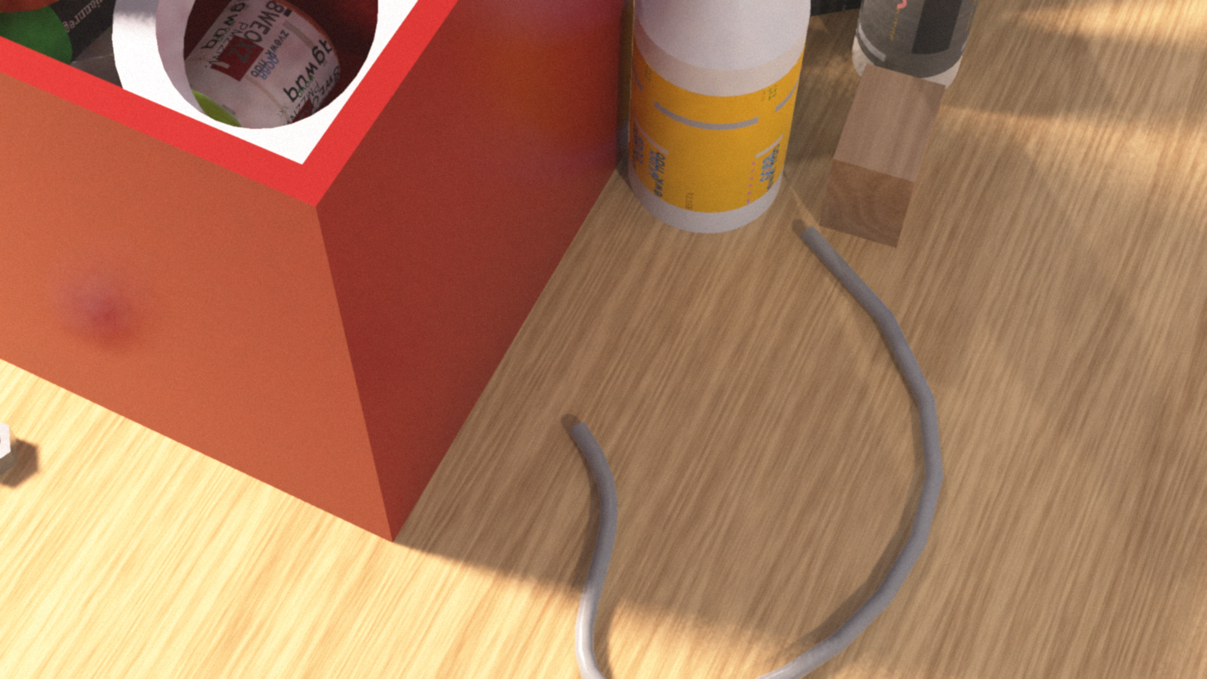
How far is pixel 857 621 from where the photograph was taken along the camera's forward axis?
632 millimetres

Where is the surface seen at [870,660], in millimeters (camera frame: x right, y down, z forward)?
(95, 114, 632)

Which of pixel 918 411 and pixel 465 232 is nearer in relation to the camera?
pixel 465 232

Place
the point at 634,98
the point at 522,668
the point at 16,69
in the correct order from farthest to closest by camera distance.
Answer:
the point at 634,98, the point at 522,668, the point at 16,69

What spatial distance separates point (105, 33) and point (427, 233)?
25.6cm

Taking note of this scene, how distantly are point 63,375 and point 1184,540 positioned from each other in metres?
0.423

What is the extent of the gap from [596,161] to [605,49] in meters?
0.062

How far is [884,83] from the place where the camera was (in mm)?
703

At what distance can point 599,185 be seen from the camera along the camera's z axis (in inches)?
28.52

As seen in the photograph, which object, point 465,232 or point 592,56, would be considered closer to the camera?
point 465,232

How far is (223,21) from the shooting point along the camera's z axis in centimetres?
70.8

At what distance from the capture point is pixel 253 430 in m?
0.623

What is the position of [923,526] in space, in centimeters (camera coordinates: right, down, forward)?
(11.8, 6.8, 65.1)

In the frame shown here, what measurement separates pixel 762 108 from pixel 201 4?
0.884 feet

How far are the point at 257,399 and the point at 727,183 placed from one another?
20.7 centimetres

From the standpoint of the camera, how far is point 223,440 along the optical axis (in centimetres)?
64.6

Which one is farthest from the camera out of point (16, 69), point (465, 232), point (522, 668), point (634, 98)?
point (634, 98)

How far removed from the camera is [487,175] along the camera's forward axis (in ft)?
1.915

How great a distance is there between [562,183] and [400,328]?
0.131 m

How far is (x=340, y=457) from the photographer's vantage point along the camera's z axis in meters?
0.605

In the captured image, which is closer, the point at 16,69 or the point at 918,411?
the point at 16,69

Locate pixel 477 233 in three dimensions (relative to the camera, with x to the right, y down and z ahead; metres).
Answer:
(-0.043, -0.036, 0.598)

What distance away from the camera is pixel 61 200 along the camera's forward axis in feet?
1.755
